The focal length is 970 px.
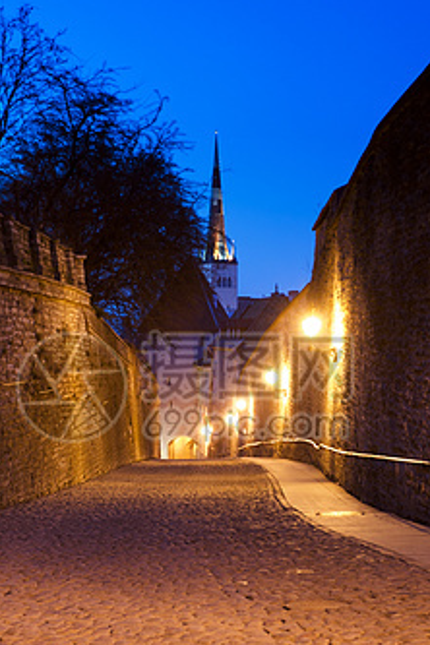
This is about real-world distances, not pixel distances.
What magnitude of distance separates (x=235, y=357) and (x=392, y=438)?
61.2 meters

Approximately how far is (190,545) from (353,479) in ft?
25.6

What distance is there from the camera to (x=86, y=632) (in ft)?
23.3

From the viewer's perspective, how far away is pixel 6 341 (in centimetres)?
1711

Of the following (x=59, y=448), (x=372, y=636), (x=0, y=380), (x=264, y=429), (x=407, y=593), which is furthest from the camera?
(x=264, y=429)

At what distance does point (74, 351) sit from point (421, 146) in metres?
11.7

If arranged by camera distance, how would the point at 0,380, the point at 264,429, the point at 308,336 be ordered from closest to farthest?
the point at 0,380
the point at 308,336
the point at 264,429

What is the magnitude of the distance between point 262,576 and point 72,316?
14.7m

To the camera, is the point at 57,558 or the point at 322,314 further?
the point at 322,314

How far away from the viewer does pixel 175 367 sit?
6312 centimetres

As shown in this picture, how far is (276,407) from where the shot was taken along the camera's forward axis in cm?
3649

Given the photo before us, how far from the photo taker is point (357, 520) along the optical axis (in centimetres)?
1417

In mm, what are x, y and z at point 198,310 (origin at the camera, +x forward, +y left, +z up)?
(62999, 1071, 726)

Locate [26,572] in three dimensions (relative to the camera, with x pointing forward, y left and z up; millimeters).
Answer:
(9634, 1908, -2524)

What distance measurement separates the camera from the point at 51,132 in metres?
33.8

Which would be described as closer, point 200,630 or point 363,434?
point 200,630

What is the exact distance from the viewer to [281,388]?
111 feet

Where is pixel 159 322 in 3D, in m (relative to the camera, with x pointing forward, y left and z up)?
(52.30, 2.97, -0.02)

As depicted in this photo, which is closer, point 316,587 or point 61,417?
point 316,587

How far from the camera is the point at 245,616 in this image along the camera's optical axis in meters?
7.64

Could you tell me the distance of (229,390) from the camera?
73514 millimetres

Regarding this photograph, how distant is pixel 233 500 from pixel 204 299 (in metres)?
47.3

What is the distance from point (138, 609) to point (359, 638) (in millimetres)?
1959
